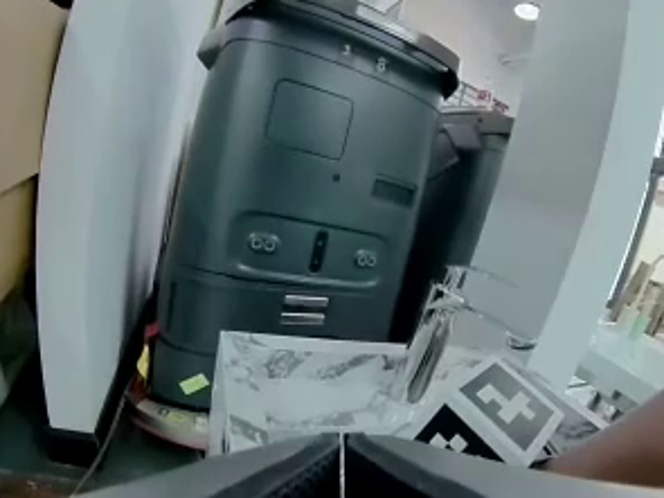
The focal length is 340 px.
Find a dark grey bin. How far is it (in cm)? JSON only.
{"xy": [309, 183], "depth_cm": 64.9}
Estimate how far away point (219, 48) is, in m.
0.586
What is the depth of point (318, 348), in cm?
38.7
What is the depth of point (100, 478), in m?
0.553
